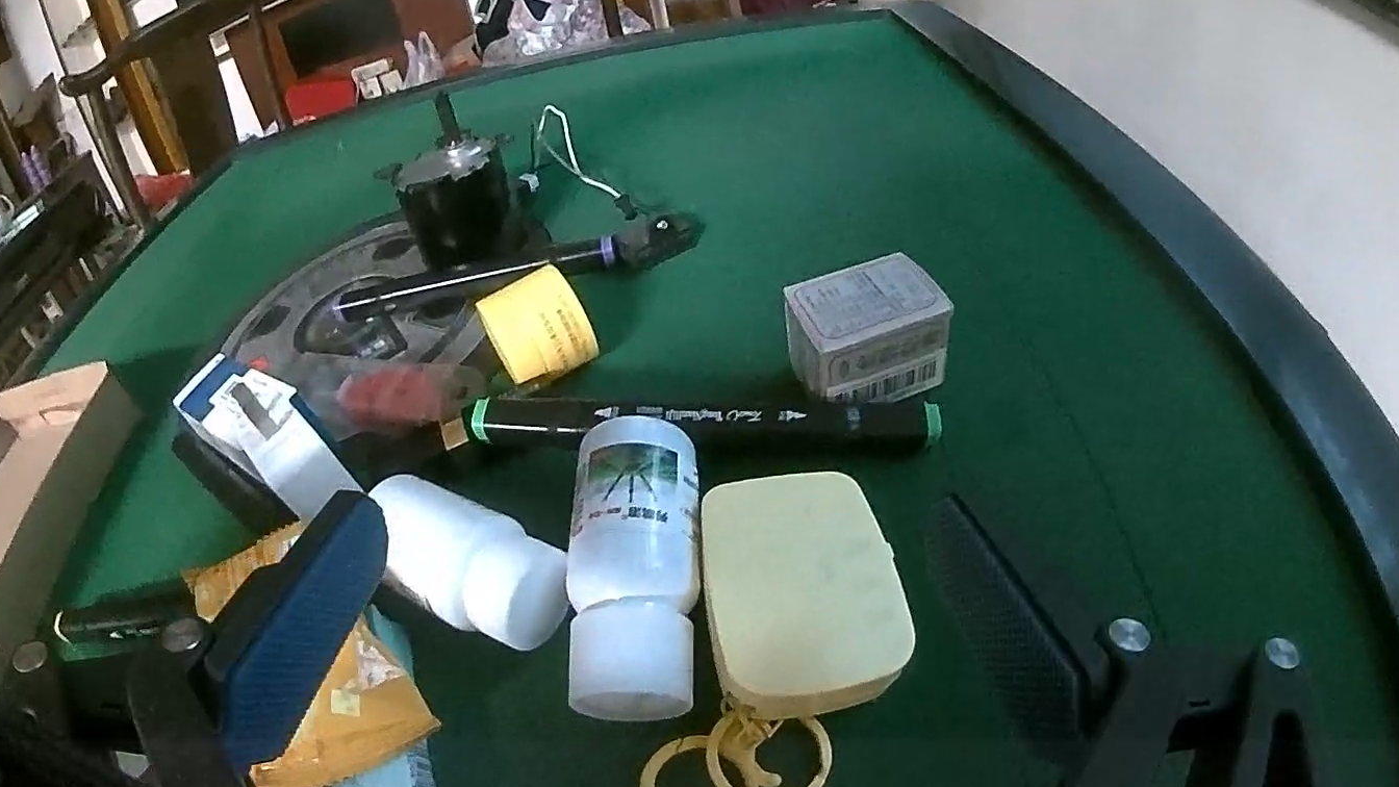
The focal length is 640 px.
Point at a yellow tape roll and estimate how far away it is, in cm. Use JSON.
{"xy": [540, 334], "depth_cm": 22.0}
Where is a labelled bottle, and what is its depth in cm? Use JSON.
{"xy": [634, 550], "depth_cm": 14.4}
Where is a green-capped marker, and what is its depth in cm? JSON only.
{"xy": [705, 419], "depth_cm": 19.5}
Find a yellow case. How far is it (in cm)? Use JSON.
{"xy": [806, 586], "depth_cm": 13.4}
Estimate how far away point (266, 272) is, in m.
0.385
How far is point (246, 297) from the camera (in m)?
0.365
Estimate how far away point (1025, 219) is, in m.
0.266
